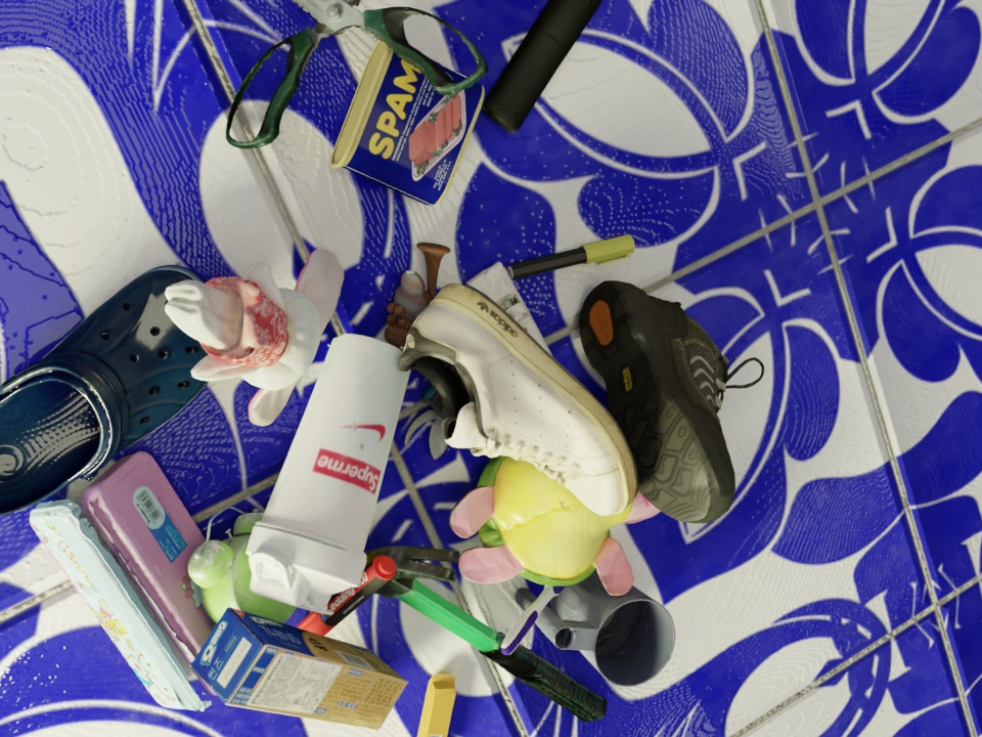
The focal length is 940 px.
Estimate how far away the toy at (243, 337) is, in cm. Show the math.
Edge pixels: (164, 291), (341, 291)
Actual span across the view ≈ 13.6 cm
Span in pixels = 341 − 164 = 177 px
Depth = focal length × actual span / span in pixels = 940 × 13.6 / 177 = 72.2 cm
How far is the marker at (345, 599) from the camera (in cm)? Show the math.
Edge pixels: (308, 632), (394, 559)
Actual span across the view ≈ 9.6 cm
Span in pixels = √((394 − 308)² + (632 − 559)²) = 113 px
Depth = focal length × actual span / span in pixels = 940 × 9.6 / 113 = 79.9 cm
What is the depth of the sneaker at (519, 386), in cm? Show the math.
Edge pixels: (415, 318), (619, 514)
Actual span across the view ≈ 23.3 cm
Span in pixels = √((619 − 415)² + (514 − 318)²) = 283 px
Depth = focal length × actual span / span in pixels = 940 × 23.3 / 283 = 77.4 cm
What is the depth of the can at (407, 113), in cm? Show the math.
Edge pixels: (387, 45), (335, 168)
Actual span across the view ≈ 11.1 cm
Span in pixels = √((387 − 335)² + (168 − 45)²) = 134 px
Depth = focal length × actual span / span in pixels = 940 × 11.1 / 134 = 77.9 cm
